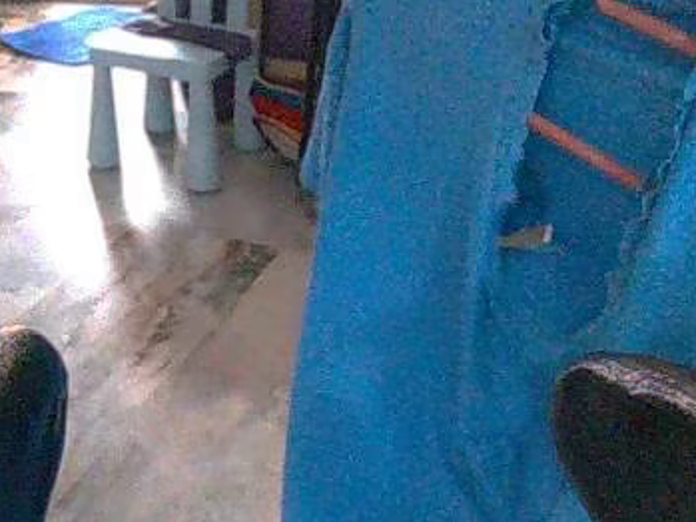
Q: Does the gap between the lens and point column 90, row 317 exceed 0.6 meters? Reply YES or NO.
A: YES
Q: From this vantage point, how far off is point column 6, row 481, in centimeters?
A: 7.5 centimeters
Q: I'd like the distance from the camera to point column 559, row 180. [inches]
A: 17.2 inches
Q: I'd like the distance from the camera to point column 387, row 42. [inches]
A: 19.0 inches
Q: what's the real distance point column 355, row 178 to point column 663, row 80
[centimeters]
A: 17.9 centimeters
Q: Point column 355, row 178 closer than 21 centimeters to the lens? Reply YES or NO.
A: NO
